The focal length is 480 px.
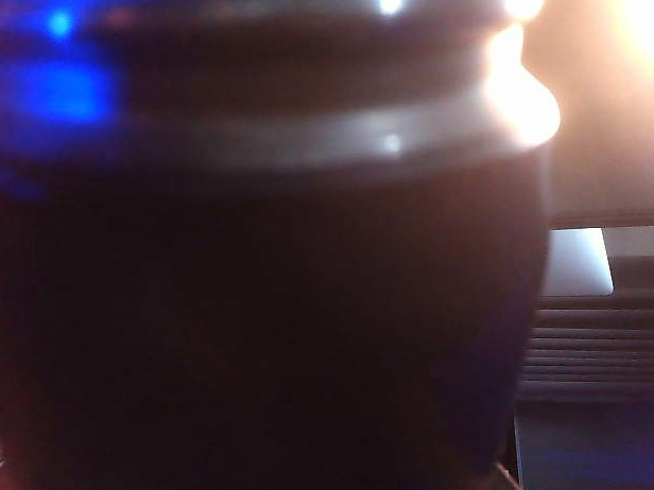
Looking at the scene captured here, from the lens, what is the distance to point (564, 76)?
1.464ft

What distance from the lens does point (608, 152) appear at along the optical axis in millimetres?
439

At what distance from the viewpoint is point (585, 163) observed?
44.0 centimetres

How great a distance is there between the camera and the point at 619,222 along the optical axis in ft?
1.420

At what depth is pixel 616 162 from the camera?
43.7cm

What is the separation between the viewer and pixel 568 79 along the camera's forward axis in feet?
1.464
